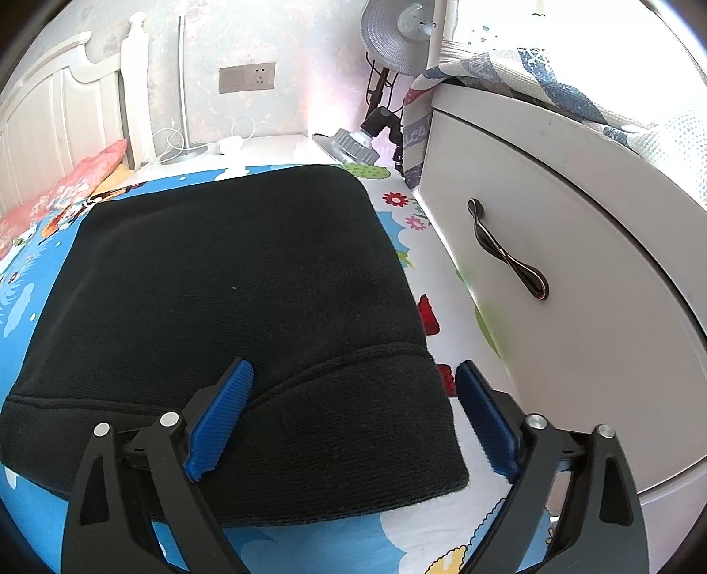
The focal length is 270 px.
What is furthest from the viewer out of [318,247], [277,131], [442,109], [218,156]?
[277,131]

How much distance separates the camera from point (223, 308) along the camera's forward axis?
0.12 m

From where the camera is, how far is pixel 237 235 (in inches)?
6.03

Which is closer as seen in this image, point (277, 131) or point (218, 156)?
point (218, 156)

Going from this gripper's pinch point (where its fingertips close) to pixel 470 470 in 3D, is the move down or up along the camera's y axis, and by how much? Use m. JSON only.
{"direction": "down", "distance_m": 0.072}

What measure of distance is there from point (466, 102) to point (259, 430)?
30.8cm

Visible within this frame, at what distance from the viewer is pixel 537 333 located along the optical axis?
0.517ft

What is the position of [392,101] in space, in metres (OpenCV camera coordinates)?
(0.096, -0.511, 0.593)

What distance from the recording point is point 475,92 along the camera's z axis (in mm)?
189

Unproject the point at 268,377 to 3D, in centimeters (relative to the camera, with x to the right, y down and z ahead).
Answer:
(-3.4, 3.3, 10.0)

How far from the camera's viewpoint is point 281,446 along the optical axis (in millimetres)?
74

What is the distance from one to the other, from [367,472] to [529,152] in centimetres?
20.6

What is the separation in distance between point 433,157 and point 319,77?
1.917ft

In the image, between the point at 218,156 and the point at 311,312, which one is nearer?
the point at 311,312

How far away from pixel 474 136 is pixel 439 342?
0.646ft

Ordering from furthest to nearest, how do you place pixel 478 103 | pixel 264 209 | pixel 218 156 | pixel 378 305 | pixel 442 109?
pixel 218 156 > pixel 442 109 > pixel 478 103 > pixel 264 209 > pixel 378 305

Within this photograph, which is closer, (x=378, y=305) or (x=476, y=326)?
(x=378, y=305)

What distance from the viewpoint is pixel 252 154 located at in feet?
1.92

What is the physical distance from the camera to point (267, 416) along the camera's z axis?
84 millimetres

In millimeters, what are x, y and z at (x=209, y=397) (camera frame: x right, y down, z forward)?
(-49, 35, 77)

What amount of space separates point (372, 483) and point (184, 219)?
0.638 ft

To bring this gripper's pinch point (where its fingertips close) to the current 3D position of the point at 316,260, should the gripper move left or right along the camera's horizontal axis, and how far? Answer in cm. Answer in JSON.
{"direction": "left", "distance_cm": 2.1}

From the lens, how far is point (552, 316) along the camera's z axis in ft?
0.47

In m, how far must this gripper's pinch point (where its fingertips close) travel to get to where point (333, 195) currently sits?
0.11

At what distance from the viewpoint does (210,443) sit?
6.6 centimetres

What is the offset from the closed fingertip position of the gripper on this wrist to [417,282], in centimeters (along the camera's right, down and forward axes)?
(5.5, -4.6, 11.5)

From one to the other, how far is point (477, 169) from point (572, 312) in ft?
0.53
